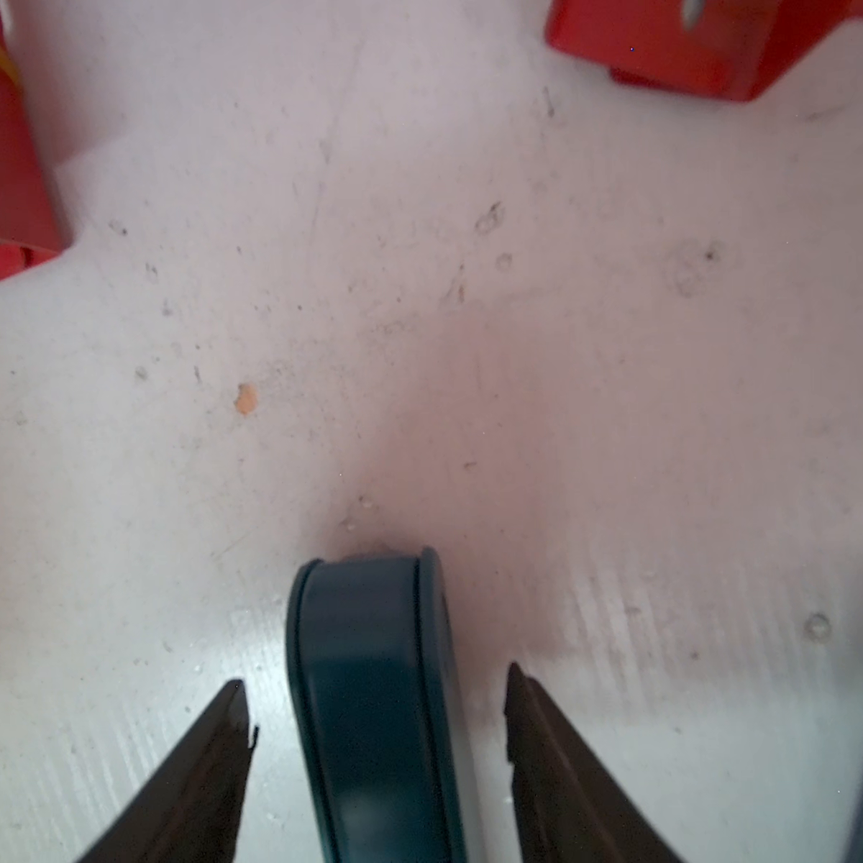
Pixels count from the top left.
Getting the TCP in line with the teal bar at (x=369, y=635) takes 0 in to the left and 1 in up.
